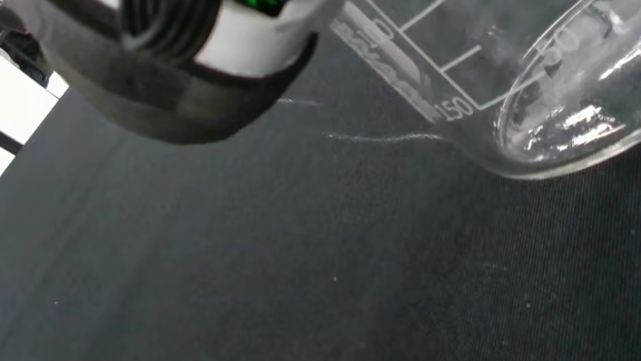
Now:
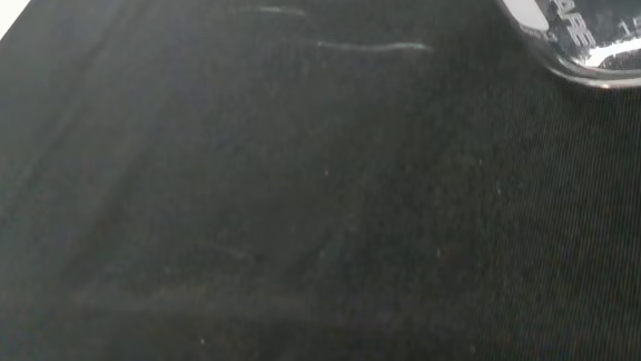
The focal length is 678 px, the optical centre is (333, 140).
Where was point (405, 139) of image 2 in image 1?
[420, 241]
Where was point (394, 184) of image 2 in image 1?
[408, 293]
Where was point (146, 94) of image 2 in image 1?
[157, 191]
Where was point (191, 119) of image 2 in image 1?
[199, 218]
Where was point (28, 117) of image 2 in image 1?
[44, 217]
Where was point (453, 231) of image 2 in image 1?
[476, 352]
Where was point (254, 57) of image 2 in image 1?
[264, 151]
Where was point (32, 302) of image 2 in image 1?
out of view
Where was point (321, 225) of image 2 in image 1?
[328, 341]
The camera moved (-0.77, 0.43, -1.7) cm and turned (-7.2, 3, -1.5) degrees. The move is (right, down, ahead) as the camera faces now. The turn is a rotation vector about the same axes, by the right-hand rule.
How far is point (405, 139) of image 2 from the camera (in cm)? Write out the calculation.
In image 1: (420, 241)
Lens distortion: small
Corrected for the turn = (420, 241) rotated by (7.2, -3, 1.5) degrees = (382, 156)
Parallax in x = 382 − 405 = -23 px
Pixels from centre = 382 − 333 = 49 px
Depth = (focal length × move right − pixels from centre × move ahead) ÷ parallax = (678 × (-0.77) − 49 × (-1.7)) ÷ (-23) = (-522.06 − (-83.3)) ÷ (-23) = -438.76 ÷ (-23) = 19.1 cm
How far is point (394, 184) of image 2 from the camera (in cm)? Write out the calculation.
In image 1: (408, 293)
Lens distortion: small
Corrected for the turn = (408, 293) rotated by (7.2, -3, 1.5) degrees = (368, 206)
Parallax in x = 368 − 394 = -26 px
Pixels from centre = 368 − 333 = 35 px
Depth = (focal length × move right − pixels from centre × move ahead) ÷ parallax = (678 × (-0.77) − 35 × (-1.7)) ÷ (-26) = (-522.06 − (-59.5)) ÷ (-26) = -462.56 ÷ (-26) = 17.8 cm
